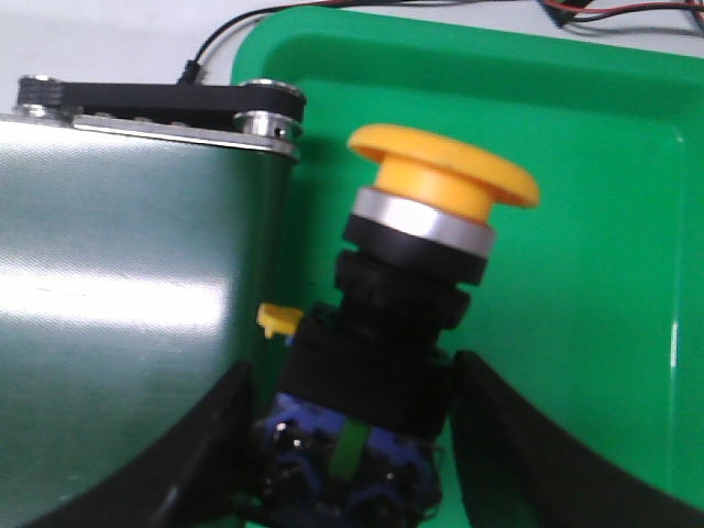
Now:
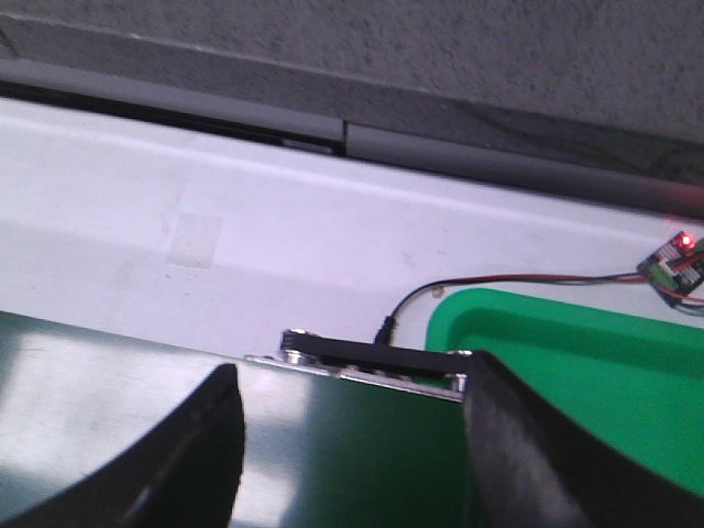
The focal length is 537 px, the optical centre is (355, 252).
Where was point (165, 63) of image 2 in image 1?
out of view
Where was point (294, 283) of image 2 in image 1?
[58, 22]
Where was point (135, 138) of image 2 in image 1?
out of view
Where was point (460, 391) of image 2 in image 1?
[255, 134]
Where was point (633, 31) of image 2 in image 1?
out of view
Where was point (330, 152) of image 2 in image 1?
out of view
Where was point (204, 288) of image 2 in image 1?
out of view
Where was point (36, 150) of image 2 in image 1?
out of view
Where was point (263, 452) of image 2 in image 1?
out of view
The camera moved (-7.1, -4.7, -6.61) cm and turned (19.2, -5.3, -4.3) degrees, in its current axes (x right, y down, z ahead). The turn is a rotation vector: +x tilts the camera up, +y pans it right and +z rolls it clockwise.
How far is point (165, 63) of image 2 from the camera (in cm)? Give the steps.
Match in image 1: out of view, so can't triangulate
Depth by eye ≈ 33.1 cm
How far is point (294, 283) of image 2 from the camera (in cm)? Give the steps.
Match in image 1: (58, 22)
Lens distortion: small
With the camera's turn undone = (58, 22) rotated by (-19.2, 5.3, 4.3) degrees = (150, 203)
Parallax in x = 150 − 294 = -144 px
Pixels from centre = 150 − 355 = -205 px
Depth = (focal length × move right − pixels from centre × move ahead) ÷ parallax = (537 × (-7.1) − (-205) × (-6.61)) ÷ (-144) = (-3812.7 − 1355.05) ÷ (-144) = -5167.75 ÷ (-144) = 35.9 cm
